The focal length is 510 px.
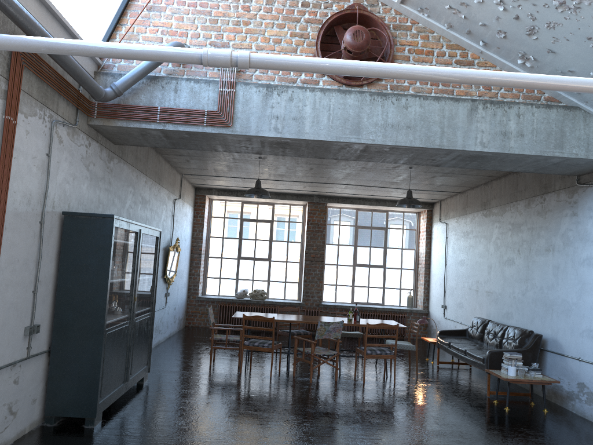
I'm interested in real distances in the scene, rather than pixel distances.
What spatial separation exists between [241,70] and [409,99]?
2153mm

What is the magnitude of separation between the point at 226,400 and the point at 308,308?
25.3ft

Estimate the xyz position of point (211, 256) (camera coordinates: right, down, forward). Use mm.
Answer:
(-2534, 1022, 15234)

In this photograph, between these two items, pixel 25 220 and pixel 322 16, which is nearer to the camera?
pixel 25 220

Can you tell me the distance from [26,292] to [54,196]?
109 cm

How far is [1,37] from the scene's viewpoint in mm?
3093

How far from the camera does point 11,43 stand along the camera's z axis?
3096mm

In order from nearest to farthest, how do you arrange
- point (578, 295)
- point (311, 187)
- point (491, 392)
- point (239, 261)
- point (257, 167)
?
point (578, 295) → point (491, 392) → point (257, 167) → point (311, 187) → point (239, 261)

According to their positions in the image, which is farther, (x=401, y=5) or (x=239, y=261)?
(x=239, y=261)

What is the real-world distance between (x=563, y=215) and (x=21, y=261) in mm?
7445

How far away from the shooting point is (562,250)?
793 centimetres

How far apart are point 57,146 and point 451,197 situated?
10.2m

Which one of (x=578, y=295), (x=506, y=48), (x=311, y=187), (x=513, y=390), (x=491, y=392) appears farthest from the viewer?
(x=311, y=187)

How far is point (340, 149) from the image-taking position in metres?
6.79

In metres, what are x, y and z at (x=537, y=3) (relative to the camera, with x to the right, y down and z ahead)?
(2.48, -2.26, 5.30)

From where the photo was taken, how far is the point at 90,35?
20.0 ft

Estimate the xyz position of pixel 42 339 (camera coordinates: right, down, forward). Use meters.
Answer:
(-2.69, 1.24, 5.44)

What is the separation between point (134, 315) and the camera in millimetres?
6727

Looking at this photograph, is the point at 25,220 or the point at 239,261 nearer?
the point at 25,220

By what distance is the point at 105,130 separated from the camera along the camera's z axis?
656 centimetres

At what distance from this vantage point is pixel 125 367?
6570 millimetres

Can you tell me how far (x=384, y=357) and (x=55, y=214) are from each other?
219 inches

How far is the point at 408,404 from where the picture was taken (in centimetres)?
725
